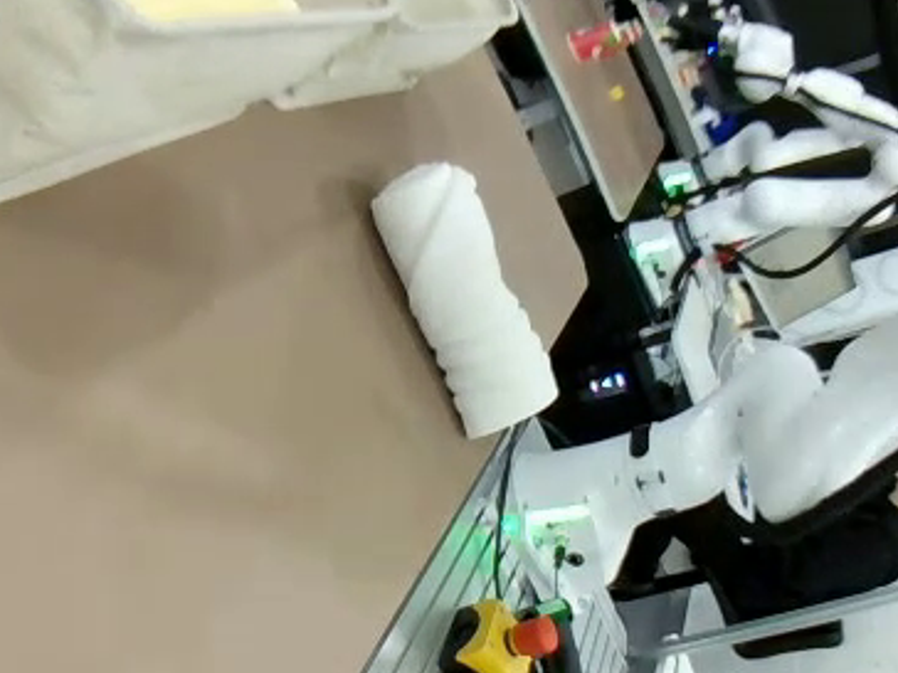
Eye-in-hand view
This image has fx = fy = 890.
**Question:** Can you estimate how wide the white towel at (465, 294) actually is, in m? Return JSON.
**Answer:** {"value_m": 0.073}

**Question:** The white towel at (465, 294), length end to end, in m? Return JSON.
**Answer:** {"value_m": 0.207}

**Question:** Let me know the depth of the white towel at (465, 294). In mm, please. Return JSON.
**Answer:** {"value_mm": 657}

